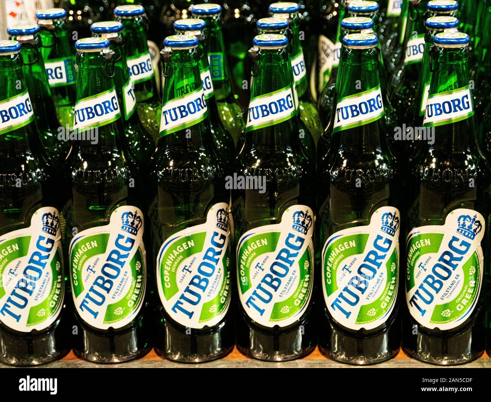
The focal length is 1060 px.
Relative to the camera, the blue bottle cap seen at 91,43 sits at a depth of 0.800 m.
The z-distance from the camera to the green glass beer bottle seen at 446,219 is 0.810 m.
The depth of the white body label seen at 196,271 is 0.835 m.
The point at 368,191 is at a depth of 0.810 m.
